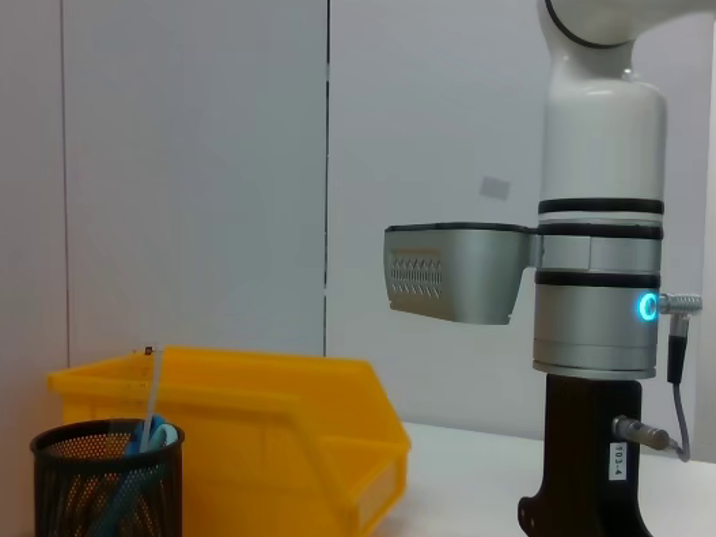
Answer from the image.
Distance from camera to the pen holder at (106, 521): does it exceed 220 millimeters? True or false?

true

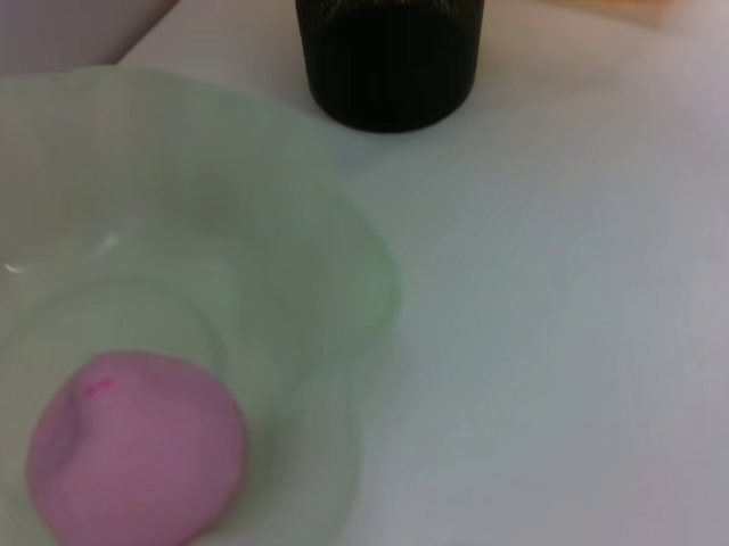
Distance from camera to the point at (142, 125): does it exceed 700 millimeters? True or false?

false

